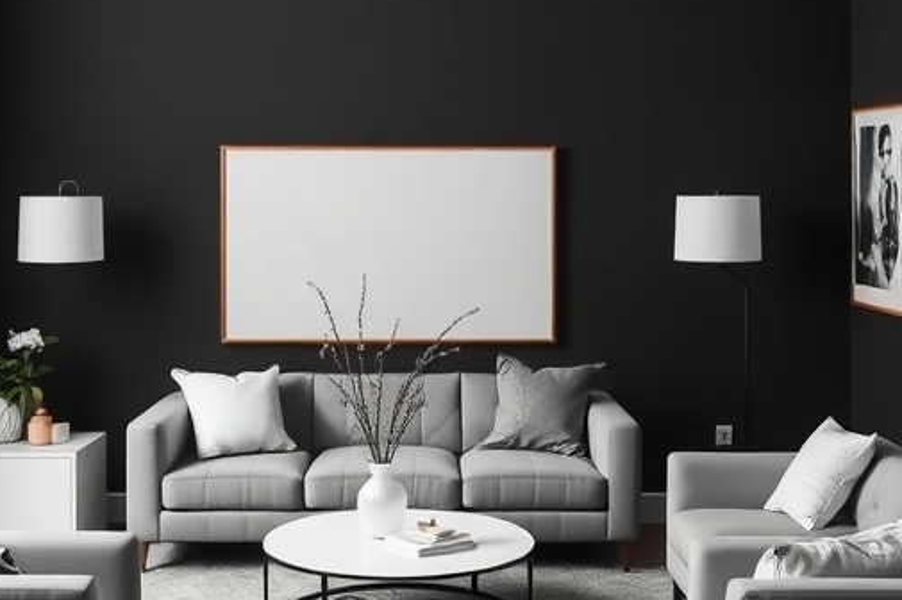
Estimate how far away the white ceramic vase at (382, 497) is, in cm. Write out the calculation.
Endpoints: (382, 464), (382, 539)
Real span: about 24.8 cm
Span in pixels = 539 - 464 = 75 px
Focal length: about 1450 px
Depth = focal length * real span / span in pixels = 1450 * 24.8 / 75 = 479.5 cm
